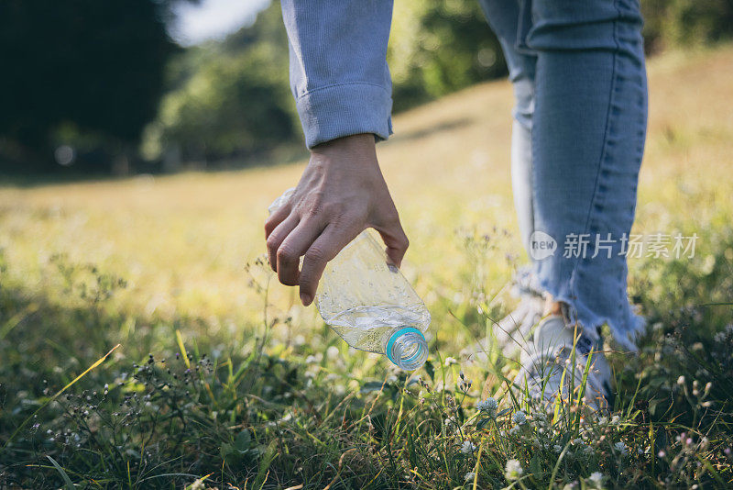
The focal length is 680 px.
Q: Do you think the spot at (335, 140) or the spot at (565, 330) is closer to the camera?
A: The spot at (335, 140).
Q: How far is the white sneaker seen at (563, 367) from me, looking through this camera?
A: 31.0 inches.
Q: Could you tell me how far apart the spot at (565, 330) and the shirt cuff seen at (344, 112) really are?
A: 14.6 inches.
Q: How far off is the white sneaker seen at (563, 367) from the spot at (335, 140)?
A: 14.5 inches.
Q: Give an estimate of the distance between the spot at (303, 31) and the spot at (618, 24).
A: 15.2 inches.
